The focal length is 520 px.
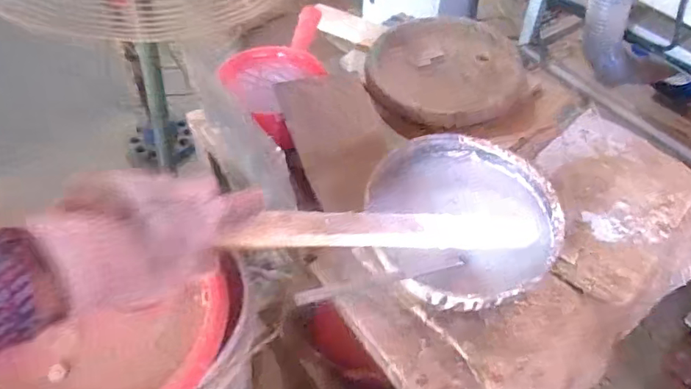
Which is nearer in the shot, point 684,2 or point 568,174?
point 568,174

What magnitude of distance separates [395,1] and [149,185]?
1493 mm

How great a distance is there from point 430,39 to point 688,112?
1454mm

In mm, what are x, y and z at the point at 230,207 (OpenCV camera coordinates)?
(-83, 9, 402)

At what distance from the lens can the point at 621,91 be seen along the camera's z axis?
162.8cm

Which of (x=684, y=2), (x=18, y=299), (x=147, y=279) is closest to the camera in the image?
(x=18, y=299)

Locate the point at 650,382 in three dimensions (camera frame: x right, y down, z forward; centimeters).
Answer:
(78.2, 48.1, 126.8)

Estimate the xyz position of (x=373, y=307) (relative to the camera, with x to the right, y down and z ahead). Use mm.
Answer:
(41, 147, 698)

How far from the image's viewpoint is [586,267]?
706mm

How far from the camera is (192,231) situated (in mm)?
365

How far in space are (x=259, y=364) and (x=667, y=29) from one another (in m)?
1.19

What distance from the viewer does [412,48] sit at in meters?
1.01

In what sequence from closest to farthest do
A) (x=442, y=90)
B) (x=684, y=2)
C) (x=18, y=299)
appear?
(x=18, y=299) < (x=442, y=90) < (x=684, y=2)

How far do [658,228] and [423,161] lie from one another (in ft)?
1.25

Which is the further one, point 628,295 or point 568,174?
point 568,174

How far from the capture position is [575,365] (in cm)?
64.0

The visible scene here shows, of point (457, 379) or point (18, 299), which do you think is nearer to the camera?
point (18, 299)

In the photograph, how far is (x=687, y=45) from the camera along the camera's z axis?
3.796 ft

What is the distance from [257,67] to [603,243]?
0.63 m

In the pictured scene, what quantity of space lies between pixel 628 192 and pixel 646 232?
3.46 inches

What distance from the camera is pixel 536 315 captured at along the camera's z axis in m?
0.67

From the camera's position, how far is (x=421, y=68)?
983mm

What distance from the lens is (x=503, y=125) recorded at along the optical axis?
0.89m
